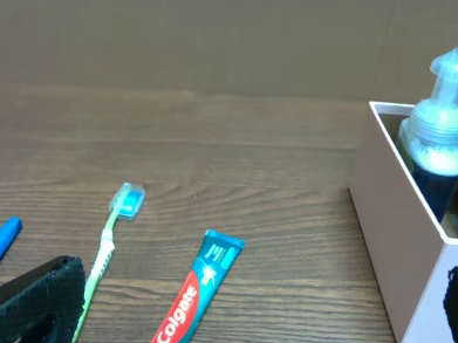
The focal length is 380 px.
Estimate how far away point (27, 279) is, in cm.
7.7
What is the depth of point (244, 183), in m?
0.41
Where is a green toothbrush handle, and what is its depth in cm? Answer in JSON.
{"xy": [107, 244], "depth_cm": 31.0}
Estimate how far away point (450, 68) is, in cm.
27.9
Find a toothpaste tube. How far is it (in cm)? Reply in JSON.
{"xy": [221, 247], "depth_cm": 31.5}
